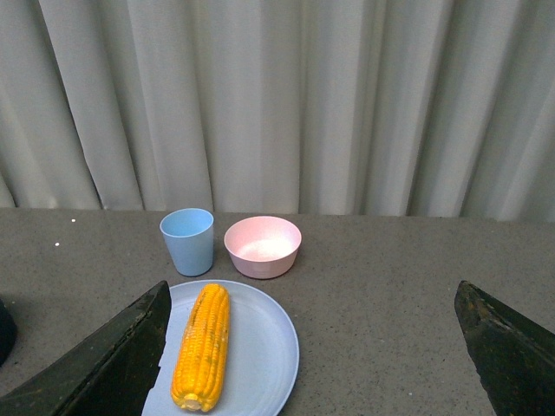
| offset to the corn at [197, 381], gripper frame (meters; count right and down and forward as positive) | [-0.084, 0.229, 0.123] |
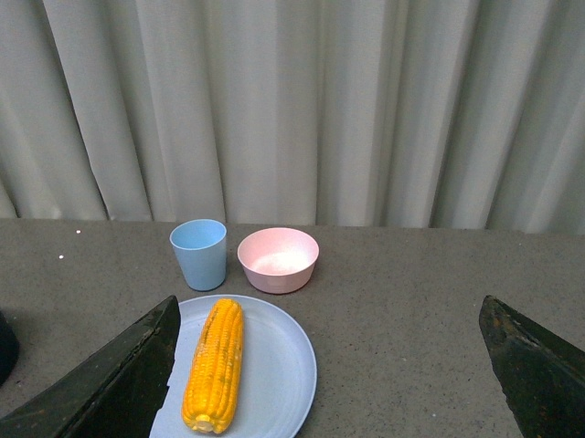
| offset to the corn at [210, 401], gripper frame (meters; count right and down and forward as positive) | [-0.082, 0.229, 0.124] |
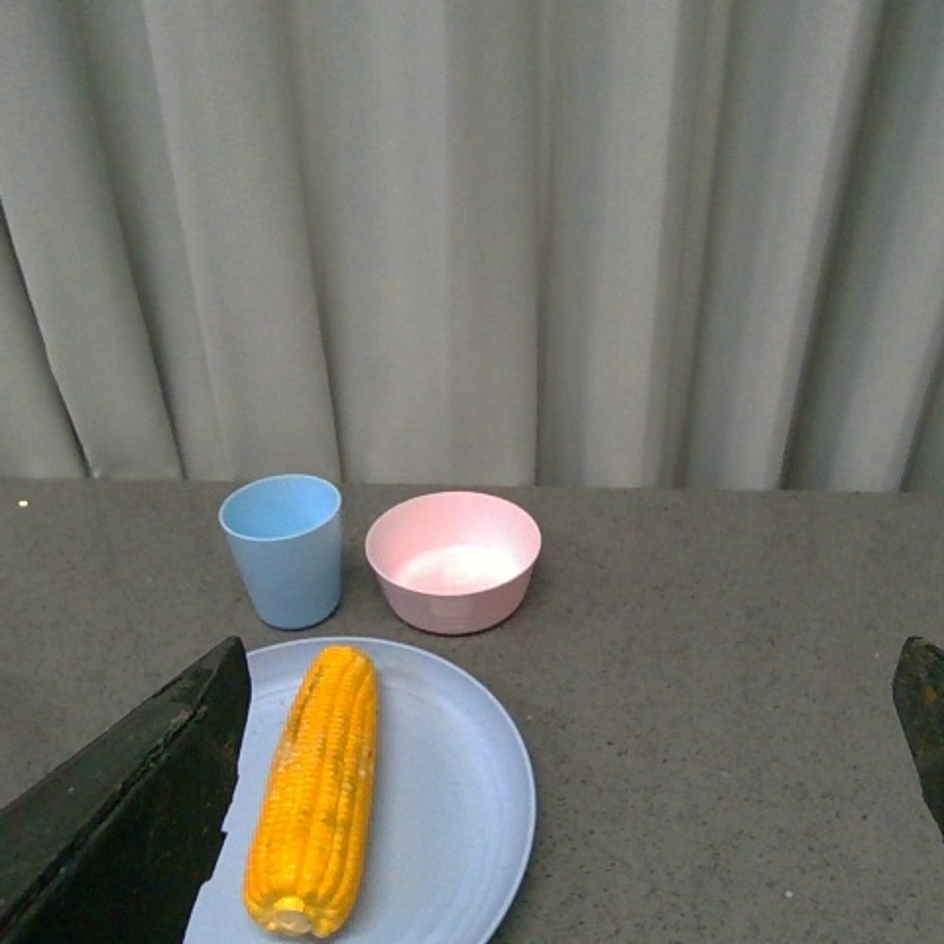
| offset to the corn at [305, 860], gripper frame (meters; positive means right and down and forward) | [-0.086, 0.228, 0.125] |
